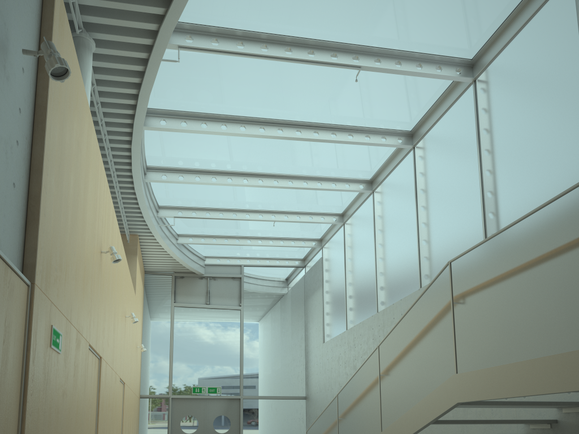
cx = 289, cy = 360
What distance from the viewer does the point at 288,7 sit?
5.44m

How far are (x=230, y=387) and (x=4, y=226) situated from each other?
11.4m

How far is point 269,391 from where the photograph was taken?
14.0 m

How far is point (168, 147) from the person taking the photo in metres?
8.16

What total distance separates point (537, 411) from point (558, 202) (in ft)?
9.45

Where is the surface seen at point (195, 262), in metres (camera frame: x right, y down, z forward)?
(-2.63, -2.76, 13.50)

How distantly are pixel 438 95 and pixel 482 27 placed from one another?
1293 mm

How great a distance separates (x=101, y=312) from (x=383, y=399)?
336cm

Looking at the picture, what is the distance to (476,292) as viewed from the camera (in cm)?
386

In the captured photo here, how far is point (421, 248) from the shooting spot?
7.90m

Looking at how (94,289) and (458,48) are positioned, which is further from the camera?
(458,48)

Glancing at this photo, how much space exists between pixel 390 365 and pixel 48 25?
4.13 metres

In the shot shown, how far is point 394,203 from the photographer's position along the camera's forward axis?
892cm

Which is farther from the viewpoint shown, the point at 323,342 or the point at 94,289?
the point at 323,342

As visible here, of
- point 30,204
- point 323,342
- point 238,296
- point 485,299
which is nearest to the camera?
point 30,204

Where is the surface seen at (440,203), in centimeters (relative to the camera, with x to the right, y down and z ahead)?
(232, -241, 736)

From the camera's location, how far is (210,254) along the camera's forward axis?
1385cm

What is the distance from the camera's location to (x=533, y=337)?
325 cm

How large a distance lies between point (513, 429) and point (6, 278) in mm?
5313

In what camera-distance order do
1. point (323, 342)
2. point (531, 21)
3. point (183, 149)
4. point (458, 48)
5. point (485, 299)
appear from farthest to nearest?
point (323, 342) > point (183, 149) > point (458, 48) > point (531, 21) > point (485, 299)

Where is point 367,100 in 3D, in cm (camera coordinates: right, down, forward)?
(118, -392, 723)

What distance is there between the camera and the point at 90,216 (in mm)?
4591

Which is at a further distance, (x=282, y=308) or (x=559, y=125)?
(x=282, y=308)
